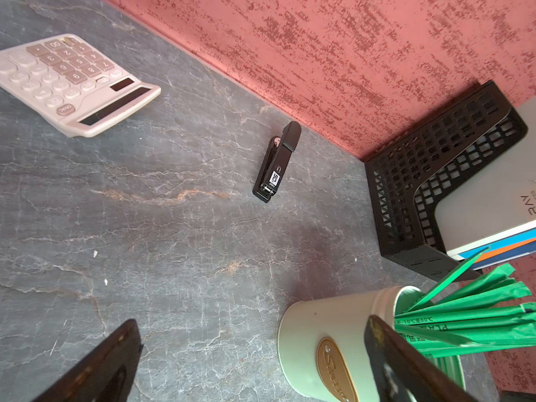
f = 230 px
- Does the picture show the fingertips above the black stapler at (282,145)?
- No.
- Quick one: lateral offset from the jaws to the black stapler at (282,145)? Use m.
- My estimate is 0.052 m to the right.
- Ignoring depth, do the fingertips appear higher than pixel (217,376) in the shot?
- Yes.
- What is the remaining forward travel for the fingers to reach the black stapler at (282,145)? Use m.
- 0.322 m in the pointing direction.
